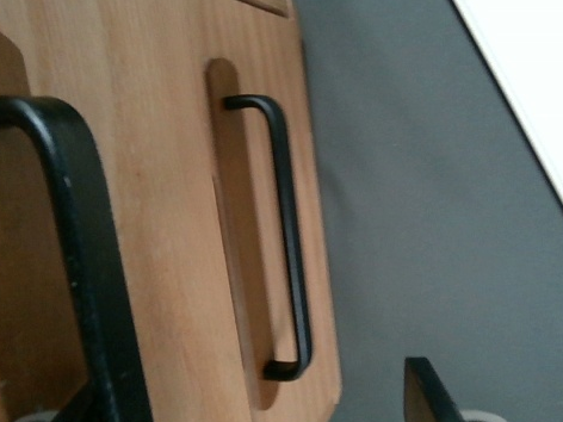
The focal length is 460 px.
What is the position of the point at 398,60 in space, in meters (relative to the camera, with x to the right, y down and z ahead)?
(0.088, -0.113, 0.341)

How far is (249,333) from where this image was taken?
0.257 metres

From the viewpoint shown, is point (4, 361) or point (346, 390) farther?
point (346, 390)

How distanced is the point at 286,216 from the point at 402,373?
224 mm

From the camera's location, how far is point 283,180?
0.254m

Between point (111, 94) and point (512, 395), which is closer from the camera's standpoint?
point (111, 94)

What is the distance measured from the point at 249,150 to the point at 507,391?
0.285 meters

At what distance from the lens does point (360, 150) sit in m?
0.371

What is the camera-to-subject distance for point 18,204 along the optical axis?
0.136 meters

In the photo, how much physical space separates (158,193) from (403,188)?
0.226 metres

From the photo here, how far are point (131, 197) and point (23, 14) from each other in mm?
70

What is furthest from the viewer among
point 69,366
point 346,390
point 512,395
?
point 346,390

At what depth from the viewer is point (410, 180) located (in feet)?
1.177

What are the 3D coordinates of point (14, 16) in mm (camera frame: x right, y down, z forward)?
(-81, -59, 139)

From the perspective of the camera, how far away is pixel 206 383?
0.711 ft

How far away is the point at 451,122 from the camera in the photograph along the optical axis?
13.20 inches

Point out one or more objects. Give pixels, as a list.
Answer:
- black wire handle (98,280)

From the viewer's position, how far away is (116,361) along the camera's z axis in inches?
4.72
